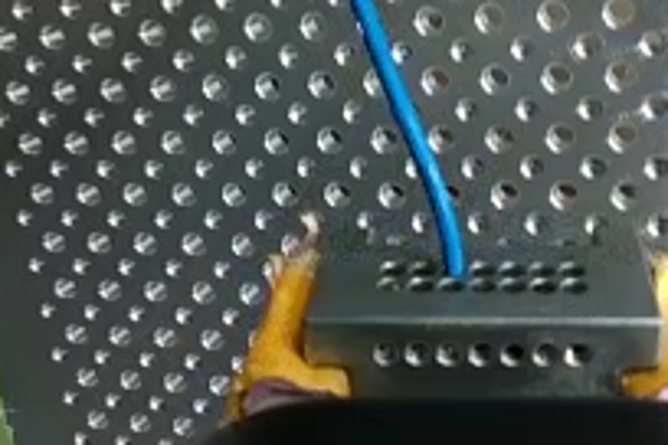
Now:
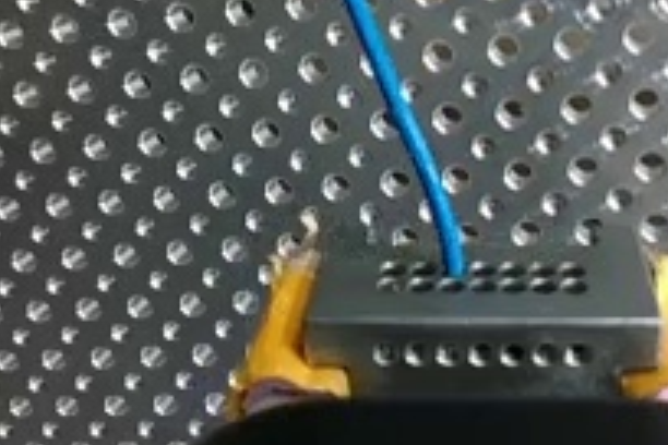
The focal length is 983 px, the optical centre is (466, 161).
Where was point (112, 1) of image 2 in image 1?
[197, 8]
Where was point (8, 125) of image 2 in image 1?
[93, 117]
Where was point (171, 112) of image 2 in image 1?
[244, 116]
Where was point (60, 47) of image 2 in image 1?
[147, 49]
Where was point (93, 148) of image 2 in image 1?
[170, 144]
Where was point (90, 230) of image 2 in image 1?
[162, 219]
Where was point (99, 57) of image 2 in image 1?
[182, 60]
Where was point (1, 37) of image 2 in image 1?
[93, 36]
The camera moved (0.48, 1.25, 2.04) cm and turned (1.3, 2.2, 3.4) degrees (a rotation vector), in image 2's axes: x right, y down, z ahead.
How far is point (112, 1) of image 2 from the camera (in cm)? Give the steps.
Match in image 1: (197, 8)
Lens distortion: small
Corrected for the turn = (197, 8) rotated by (-1.3, -2.2, -3.4) degrees = (149, 47)
Shift in y = 47 − 1 = 46 px
Pixels from centre = 47 − 161 = -114 px
Depth = (focal length × move down − pixels from centre × move ahead) ÷ shift = (983 × 1.25 − (-114) × 2.04) ÷ 46 = (1228.75 − (-232.56)) ÷ 46 = 1461.31 ÷ 46 = 31.8 cm
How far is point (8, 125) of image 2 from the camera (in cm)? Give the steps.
Match in image 1: (93, 117)
Lens distortion: small
Corrected for the turn = (93, 117) rotated by (-1.3, -2.2, -3.4) degrees = (48, 162)
Shift in x = 48 − 8 = 40 px
Pixels from centre = 48 − 466 = -418 px
Depth = (focal length × move right − pixels from centre × move ahead) ÷ shift = (983 × 0.48 − (-418) × 2.04) ÷ 40 = (471.84 − (-852.72)) ÷ 40 = 1324.56 ÷ 40 = 33.1 cm
